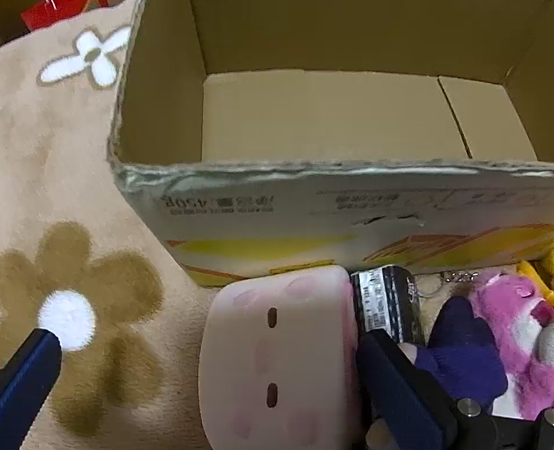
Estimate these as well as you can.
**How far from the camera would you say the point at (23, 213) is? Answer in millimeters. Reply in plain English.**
Measured from the camera, the point at (23, 213) is 181 mm away.

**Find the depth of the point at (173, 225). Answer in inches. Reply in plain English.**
The z-distance from the camera to the point at (173, 225) is 3.6 in.

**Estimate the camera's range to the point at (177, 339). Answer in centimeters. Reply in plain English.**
The camera is separated from the point at (177, 339) by 16.0 cm.

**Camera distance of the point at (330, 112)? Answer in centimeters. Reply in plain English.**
The distance between the lens and the point at (330, 112) is 21.0 cm.

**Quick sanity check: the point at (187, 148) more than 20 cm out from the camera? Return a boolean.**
False

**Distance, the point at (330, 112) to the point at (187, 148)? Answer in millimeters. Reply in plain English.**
In the real scene, the point at (330, 112) and the point at (187, 148) are separated by 101 mm, point to point.

